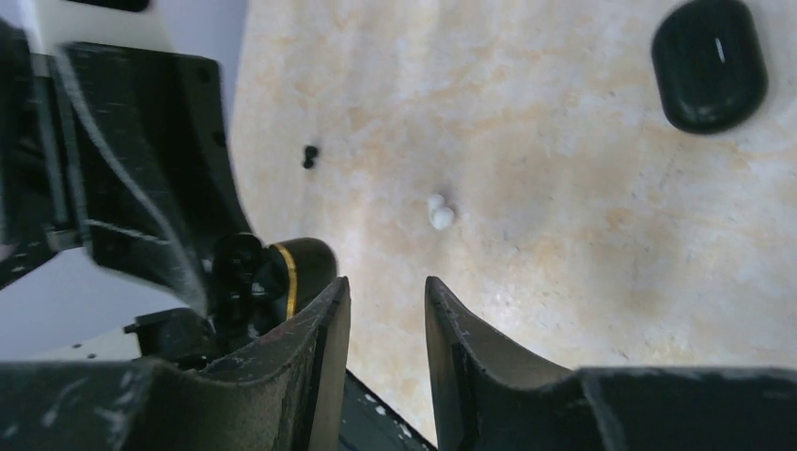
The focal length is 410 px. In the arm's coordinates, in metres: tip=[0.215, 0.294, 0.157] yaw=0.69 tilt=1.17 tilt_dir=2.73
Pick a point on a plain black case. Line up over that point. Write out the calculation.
Plain black case: at (712, 91)
Going straight down, the gripper lands at: (564, 278)
Gap right in the image: about 0.083 m
Gap up in the image: about 0.086 m
Image right, in the arm's axes = (cos(yaw), sin(yaw)) = (cos(0.69), sin(0.69)) = (0.771, 0.637)
Image up, in the arm's axes = (-sin(yaw), cos(yaw)) = (-0.637, 0.771)
Move = gap right * image right + gap up * image up = 0.083 * (0.771, 0.637) + 0.086 * (-0.637, 0.771) = (0.009, 0.119) m
Target = tip + move = (0.215, 0.294) + (0.009, 0.119) = (0.224, 0.413) m
Distance to move = sqrt(0.009^2 + 0.119^2) = 0.119 m
Lined up to begin with (within 0.02 m)? 0.119 >= 0.02, so no
